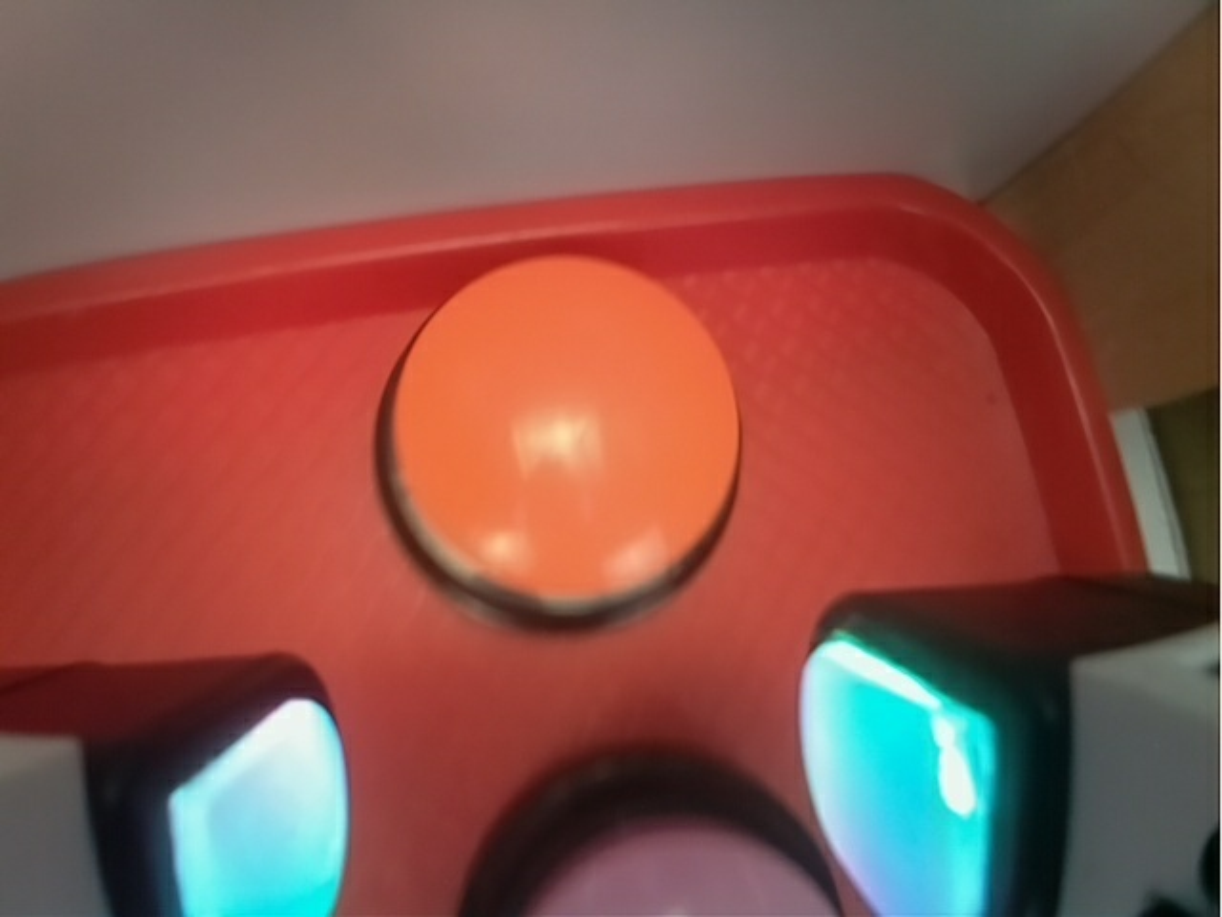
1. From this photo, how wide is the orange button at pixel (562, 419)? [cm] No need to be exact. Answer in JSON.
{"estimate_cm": 7}
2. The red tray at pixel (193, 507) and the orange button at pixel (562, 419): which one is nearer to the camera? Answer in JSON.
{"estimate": "orange button"}
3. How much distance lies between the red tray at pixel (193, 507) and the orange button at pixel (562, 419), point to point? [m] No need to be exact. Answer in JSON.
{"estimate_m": 0.10}
